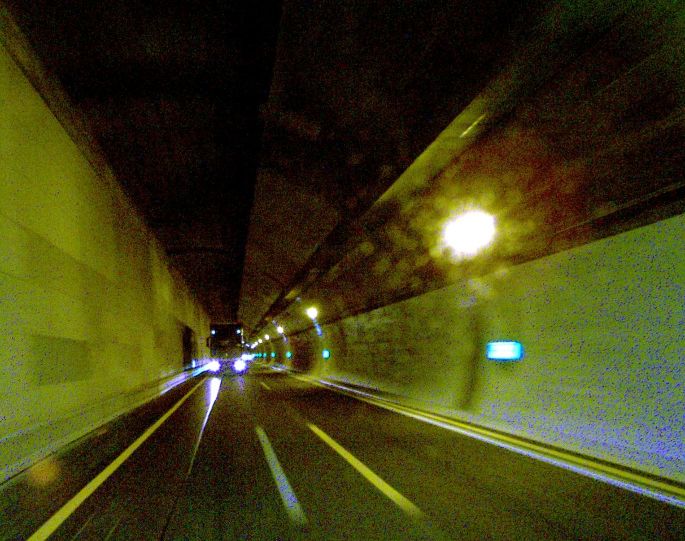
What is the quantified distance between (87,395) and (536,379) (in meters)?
10.0

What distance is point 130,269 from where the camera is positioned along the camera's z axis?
18.9 m

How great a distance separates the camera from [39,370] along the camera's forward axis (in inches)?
345

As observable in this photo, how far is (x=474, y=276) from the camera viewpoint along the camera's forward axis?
1224 centimetres

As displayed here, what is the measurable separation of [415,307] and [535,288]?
5967mm

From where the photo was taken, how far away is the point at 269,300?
4099 centimetres

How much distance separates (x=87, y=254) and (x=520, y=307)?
10462mm

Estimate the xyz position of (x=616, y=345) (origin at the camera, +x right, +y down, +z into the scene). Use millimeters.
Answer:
(3844, 1179, 8524)

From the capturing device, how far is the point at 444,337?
47.1 ft

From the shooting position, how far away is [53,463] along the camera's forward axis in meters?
7.09

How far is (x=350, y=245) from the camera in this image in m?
16.9

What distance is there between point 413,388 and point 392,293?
10.2 ft

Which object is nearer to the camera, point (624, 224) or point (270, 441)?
point (624, 224)

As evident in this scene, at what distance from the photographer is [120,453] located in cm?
803

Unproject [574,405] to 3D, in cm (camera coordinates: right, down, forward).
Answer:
(359, 224, 909)

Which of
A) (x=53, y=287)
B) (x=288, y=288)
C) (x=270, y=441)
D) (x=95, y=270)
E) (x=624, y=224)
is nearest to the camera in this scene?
(x=624, y=224)

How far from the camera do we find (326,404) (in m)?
16.3

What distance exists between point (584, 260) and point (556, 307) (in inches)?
46.7

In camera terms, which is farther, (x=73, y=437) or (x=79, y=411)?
(x=79, y=411)

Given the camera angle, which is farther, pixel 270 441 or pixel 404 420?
pixel 404 420

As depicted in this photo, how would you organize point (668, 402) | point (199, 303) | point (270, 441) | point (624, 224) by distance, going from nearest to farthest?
point (668, 402) < point (624, 224) < point (270, 441) < point (199, 303)

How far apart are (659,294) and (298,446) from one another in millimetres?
5557

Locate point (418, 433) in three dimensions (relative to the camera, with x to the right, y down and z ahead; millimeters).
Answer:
(1453, 3287, 10580)
